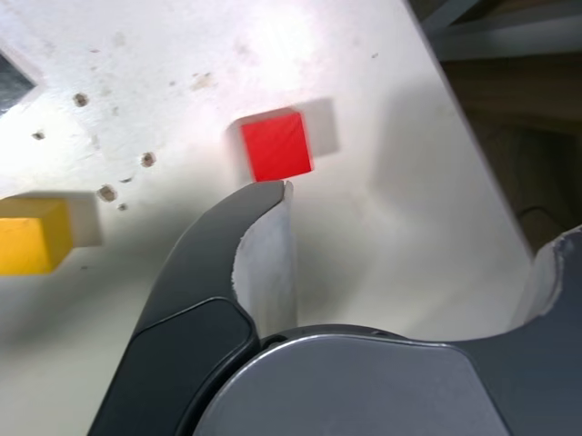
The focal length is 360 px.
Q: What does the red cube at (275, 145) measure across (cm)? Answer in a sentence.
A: The breadth of the red cube at (275, 145) is about 4.0 cm.
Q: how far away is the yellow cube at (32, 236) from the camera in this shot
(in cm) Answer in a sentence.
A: The camera sees the yellow cube at (32, 236) at a depth of 22.0 cm.
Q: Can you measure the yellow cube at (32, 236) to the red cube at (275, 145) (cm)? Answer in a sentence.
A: The yellow cube at (32, 236) and the red cube at (275, 145) are 16.3 cm apart.
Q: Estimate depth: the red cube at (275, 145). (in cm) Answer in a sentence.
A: In camera coordinates, the red cube at (275, 145) has a depth of 22.9 cm.
